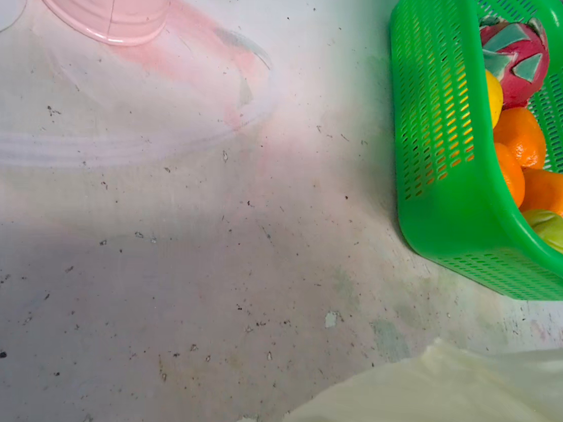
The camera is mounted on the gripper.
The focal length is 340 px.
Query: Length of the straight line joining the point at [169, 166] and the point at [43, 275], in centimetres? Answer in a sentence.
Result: The point at [43, 275] lies at a distance from the point at [169, 166] of about 10.0 centimetres.
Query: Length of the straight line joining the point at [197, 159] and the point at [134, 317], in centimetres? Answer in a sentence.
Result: The point at [134, 317] lies at a distance from the point at [197, 159] of about 11.1 centimetres.
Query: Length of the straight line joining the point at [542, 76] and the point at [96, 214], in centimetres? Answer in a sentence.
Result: The point at [96, 214] lies at a distance from the point at [542, 76] of about 49.8 centimetres.
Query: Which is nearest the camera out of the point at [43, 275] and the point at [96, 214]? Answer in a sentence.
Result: Out of the point at [43, 275] and the point at [96, 214], closest to the camera is the point at [43, 275].
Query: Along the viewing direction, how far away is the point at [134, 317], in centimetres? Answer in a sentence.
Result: The point at [134, 317] lies at roughly 17.3 centimetres from the camera.
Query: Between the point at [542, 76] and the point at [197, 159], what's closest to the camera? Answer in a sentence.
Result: Between the point at [542, 76] and the point at [197, 159], the one more in the foreground is the point at [197, 159].
